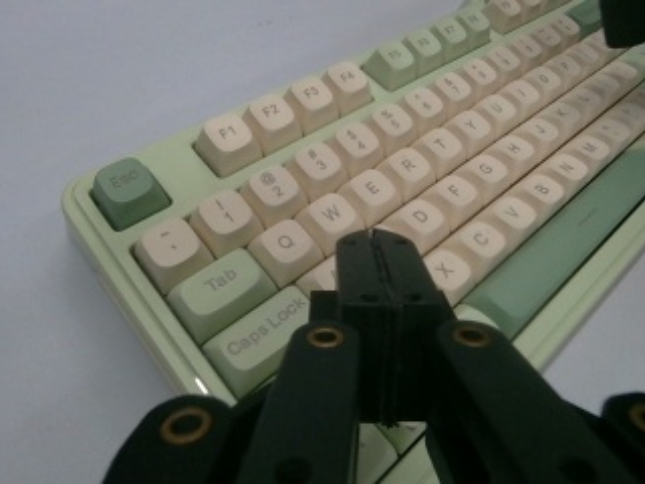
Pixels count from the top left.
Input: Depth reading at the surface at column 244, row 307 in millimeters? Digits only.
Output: 126
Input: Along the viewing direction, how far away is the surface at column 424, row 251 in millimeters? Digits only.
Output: 143
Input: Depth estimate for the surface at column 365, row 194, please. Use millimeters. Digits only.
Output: 150
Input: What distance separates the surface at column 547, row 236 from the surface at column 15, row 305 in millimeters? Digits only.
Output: 185
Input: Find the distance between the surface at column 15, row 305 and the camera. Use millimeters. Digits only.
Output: 150
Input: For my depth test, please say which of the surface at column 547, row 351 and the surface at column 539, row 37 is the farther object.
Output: surface at column 539, row 37
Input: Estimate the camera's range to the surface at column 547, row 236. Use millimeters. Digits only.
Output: 150
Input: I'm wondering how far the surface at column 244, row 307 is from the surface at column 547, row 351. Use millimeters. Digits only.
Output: 92
